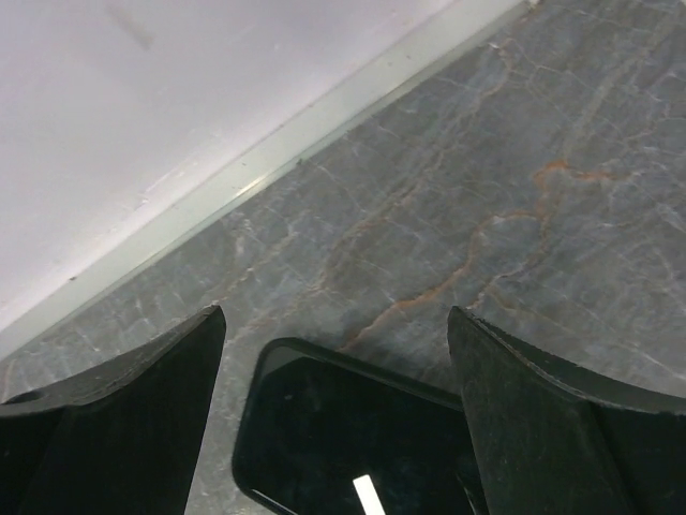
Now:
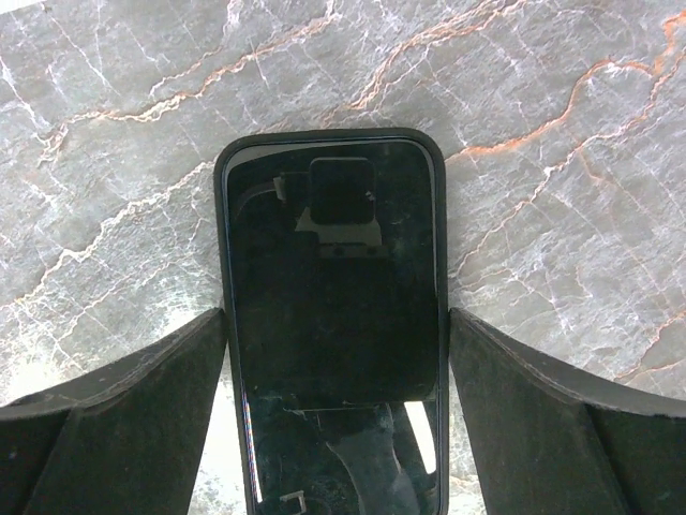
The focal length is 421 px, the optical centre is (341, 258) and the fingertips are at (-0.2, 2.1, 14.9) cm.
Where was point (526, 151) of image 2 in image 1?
[442, 298]
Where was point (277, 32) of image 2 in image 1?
[263, 251]
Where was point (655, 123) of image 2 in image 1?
[553, 254]
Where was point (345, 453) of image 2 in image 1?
out of view
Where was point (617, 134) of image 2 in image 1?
[520, 270]
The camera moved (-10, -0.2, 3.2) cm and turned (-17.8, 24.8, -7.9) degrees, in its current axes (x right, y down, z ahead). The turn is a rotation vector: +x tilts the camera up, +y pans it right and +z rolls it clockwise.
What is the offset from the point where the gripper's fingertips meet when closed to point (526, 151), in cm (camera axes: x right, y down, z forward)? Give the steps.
In image 1: (442, 298)
Lens distortion: small
Without the rotation = (442, 298) rotated by (17.8, -24.8, 7.9) degrees = (259, 165)
Shift in x = 259 - 526 = -267 px
Pixels from centre = 259 - 341 = -82 px
Depth = (focal length * move right - pixels from centre * move ahead) / shift = (421 * (-10) - (-82) * 3.2) / (-267) = (-4210 - (-262.4)) / (-267) = -3947.6 / (-267) = 14.8 cm
Right of the camera = (x - centre x) * depth / focal length = (526 - 341) * 14.8 / 421 = 6.5 cm
Down from the camera = (y - centre y) * depth / focal length = (151 - 258) * 14.8 / 421 = -3.8 cm
From the fingertips = (right, down, depth) - fingertips = (6.5, -3.8, 14.8) - (-0.2, 2.1, 14.9) = (6.7, -5.9, -0.1) cm
If I closed now, would that point be between the fingertips? no
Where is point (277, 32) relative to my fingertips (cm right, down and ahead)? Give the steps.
In image 1: (263, 251)
Lens distortion: small
Without the rotation = (263, 251) rotated by (17.8, -24.8, 7.9) degrees = (41, 67)
Shift in x = 41 - 277 = -236 px
Pixels from centre = 41 - 341 = -300 px
Depth = (focal length * move right - pixels from centre * move ahead) / shift = (421 * (-10) - (-300) * 3.2) / (-236) = (-4210 - (-960)) / (-236) = -3250 / (-236) = 13.8 cm
Right of the camera = (x - centre x) * depth / focal length = (277 - 341) * 13.8 / 421 = -2.1 cm
Down from the camera = (y - centre y) * depth / focal length = (32 - 258) * 13.8 / 421 = -7.4 cm
From the fingertips = (right, down, depth) - fingertips = (-2.1, -7.4, 13.8) - (-0.2, 2.1, 14.9) = (-1.9, -9.5, -1.1) cm
If I closed now, would that point be between the fingertips? no
